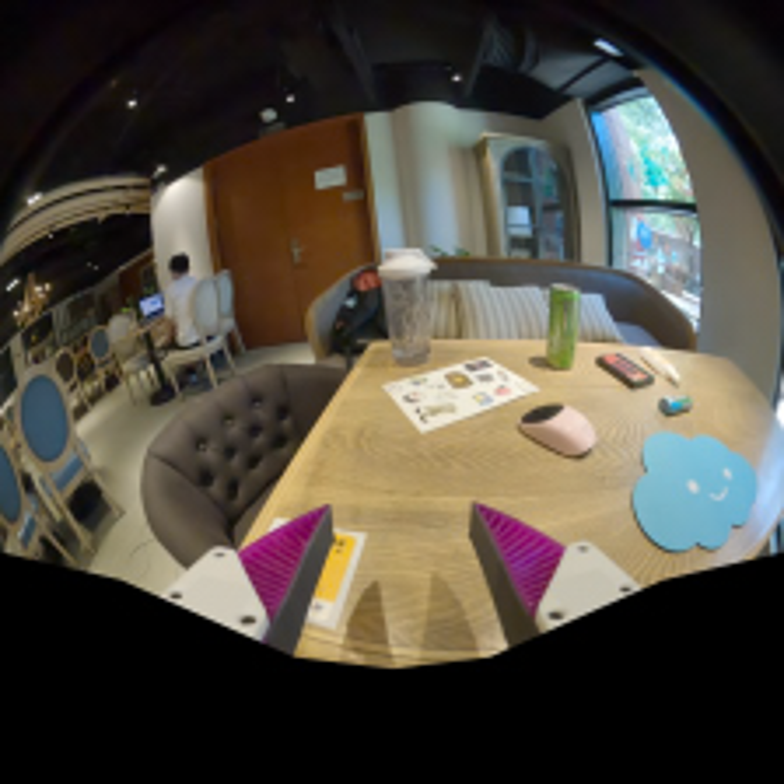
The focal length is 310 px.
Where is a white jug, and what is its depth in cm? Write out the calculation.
Position in the image: (407, 306)
Opposite edges: (406, 250), (406, 362)
Apparent size = 362 - 250 = 112 px
Physical size ≈ 20.6 cm
Distance from the camera = focal length * physical size / apparent size = 310 * 20.6 / 112 = 57.0 cm
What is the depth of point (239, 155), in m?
2.301
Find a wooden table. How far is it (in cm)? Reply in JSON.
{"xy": [439, 484], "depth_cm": 31.2}
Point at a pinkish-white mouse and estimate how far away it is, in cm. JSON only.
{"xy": [558, 432], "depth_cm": 32.2}
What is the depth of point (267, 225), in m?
2.722
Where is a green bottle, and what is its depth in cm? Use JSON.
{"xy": [561, 327], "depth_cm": 47.1}
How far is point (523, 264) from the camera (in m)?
1.399
